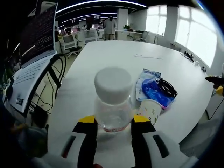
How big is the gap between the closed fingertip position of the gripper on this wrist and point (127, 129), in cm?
10.4

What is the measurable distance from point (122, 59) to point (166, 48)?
113.6 centimetres

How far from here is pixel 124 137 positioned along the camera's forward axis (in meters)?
0.16

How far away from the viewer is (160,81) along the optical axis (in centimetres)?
27.3

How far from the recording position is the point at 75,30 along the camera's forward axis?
223.7 centimetres

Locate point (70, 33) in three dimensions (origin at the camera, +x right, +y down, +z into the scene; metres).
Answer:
(-1.411, -1.588, 1.676)

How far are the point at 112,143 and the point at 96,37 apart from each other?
257.2 centimetres

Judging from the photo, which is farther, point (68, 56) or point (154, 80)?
point (68, 56)

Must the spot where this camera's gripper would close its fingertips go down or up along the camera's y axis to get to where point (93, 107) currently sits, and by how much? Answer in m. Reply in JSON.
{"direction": "down", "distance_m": 0.029}

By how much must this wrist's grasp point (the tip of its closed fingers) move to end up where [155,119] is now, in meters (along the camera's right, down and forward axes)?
(0.102, 0.037, 0.018)

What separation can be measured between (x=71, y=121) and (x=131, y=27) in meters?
6.20

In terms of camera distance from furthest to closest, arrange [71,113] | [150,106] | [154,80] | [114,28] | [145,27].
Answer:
[145,27]
[114,28]
[154,80]
[71,113]
[150,106]

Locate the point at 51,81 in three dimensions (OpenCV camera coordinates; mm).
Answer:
(-1584, -39, 1389)

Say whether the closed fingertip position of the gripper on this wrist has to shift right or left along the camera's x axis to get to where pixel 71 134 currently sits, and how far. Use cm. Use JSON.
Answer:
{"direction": "left", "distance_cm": 4.0}

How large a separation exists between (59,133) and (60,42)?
311.3 centimetres

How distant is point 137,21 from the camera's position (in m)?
3.55

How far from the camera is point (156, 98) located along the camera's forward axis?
0.23 metres

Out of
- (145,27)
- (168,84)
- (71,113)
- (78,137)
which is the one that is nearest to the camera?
(78,137)

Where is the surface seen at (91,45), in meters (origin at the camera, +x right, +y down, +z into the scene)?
(-0.259, -0.445, 0.755)

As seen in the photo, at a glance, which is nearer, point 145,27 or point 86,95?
point 86,95

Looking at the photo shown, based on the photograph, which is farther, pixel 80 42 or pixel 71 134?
pixel 80 42

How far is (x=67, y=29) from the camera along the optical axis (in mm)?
1566

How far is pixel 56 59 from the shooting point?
201mm

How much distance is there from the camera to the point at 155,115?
0.473ft

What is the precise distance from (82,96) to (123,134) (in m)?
0.19

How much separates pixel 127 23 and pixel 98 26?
3080 millimetres

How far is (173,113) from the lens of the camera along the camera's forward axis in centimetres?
19.9
